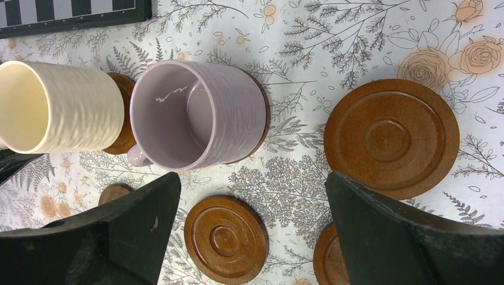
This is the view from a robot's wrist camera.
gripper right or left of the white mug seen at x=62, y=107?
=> Right.
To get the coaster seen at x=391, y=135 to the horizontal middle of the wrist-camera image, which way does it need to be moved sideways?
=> Left.
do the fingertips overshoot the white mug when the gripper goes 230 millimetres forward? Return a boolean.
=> True
